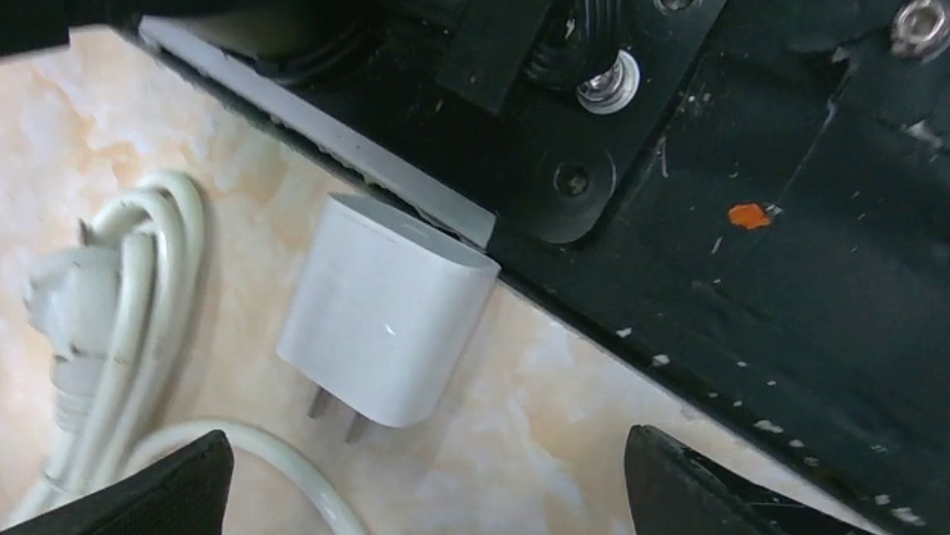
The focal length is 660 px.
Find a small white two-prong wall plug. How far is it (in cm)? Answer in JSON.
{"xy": [388, 311], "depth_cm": 14.7}
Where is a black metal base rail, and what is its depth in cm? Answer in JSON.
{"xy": [843, 268], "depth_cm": 12.8}
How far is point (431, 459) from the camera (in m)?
0.18
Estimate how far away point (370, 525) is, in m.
0.19
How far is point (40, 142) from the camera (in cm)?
24.0
